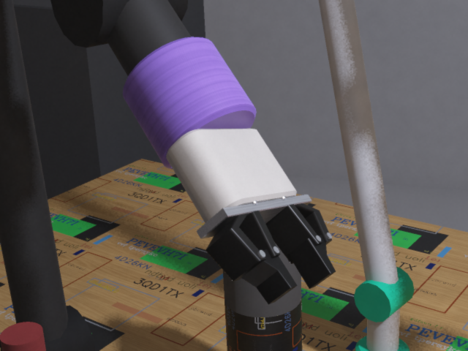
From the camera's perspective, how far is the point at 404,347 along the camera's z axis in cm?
96.0

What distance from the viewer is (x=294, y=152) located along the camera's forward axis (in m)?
3.872

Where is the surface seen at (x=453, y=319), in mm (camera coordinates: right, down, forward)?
(315, 207, 1079)

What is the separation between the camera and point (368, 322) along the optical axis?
3.103ft

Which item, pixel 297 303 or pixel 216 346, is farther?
pixel 216 346

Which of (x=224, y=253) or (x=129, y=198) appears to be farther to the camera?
(x=129, y=198)

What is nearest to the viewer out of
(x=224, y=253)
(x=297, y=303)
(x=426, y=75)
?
(x=224, y=253)

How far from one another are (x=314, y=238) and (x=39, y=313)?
0.365 metres

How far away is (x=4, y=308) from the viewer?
1.164 meters

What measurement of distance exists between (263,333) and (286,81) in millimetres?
3004

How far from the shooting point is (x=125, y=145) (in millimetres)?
1917

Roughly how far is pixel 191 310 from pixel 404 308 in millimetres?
316

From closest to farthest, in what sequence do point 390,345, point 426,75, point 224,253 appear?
1. point 224,253
2. point 390,345
3. point 426,75

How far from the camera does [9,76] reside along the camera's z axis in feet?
2.180

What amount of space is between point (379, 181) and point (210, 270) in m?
0.443

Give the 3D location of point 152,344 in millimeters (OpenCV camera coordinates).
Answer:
(-114, 236, 1055)

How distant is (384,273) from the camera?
910 mm

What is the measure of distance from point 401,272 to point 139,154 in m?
1.139

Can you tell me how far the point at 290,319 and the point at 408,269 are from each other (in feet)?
1.479

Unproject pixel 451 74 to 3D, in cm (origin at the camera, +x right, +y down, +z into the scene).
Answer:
(100.6, -46.5, 347.6)

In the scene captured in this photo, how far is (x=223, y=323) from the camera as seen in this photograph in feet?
3.596

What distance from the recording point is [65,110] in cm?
186.7

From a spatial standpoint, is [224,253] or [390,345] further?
[390,345]
